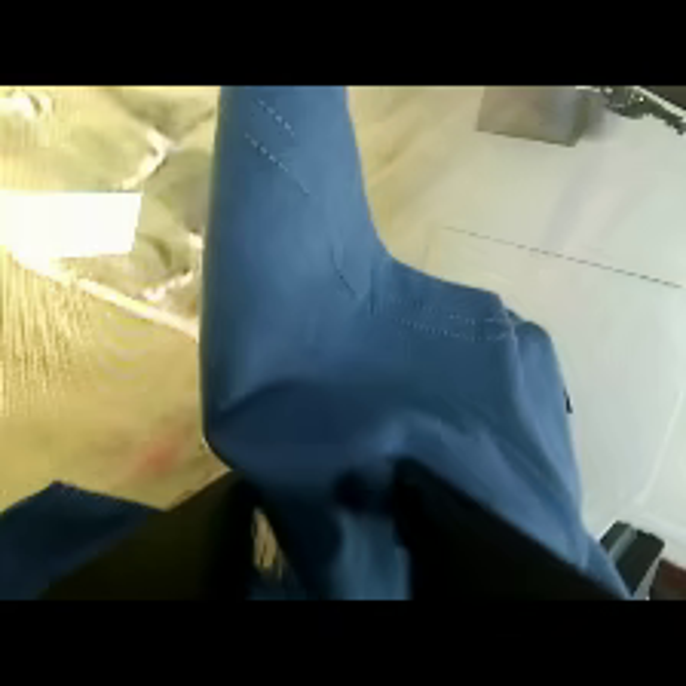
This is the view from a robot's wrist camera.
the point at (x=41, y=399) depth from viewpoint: 5.9 in
